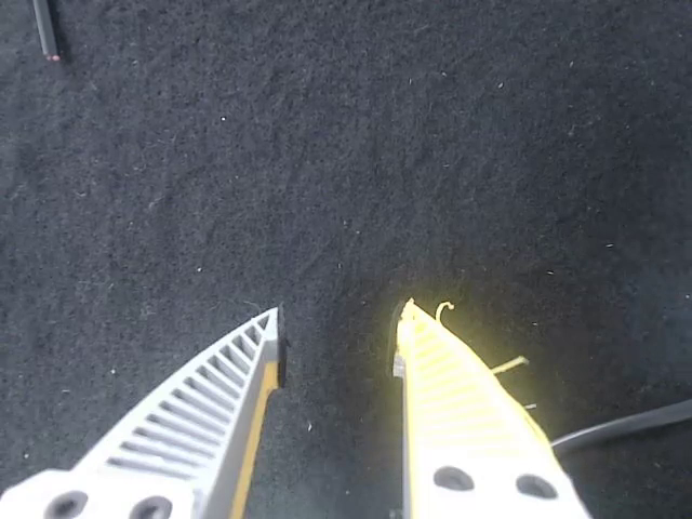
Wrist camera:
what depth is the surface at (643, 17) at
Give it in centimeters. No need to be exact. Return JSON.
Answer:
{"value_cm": 16}
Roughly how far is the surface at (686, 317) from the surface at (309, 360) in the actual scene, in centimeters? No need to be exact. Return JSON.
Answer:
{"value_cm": 11}
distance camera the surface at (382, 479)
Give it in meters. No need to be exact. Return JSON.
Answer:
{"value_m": 0.15}
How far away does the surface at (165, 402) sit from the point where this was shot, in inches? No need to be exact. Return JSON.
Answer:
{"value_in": 3}
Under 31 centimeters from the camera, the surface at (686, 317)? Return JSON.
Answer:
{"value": true}
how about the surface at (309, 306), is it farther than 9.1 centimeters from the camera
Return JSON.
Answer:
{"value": true}
